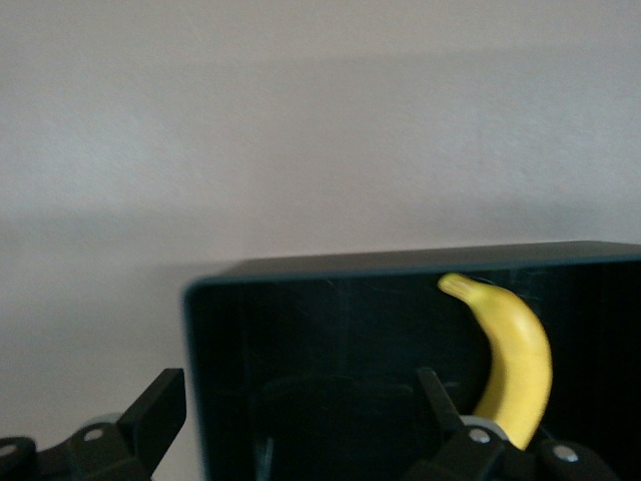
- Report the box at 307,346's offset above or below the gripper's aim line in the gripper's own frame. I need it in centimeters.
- down: 3.6 centimeters
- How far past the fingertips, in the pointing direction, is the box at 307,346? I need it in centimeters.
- 15.7 centimeters
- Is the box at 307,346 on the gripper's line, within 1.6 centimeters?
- no
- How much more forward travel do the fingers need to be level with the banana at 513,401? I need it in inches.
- 4.6 inches
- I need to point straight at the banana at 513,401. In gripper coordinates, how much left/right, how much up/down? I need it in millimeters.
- right: 150 millimeters, down: 64 millimeters
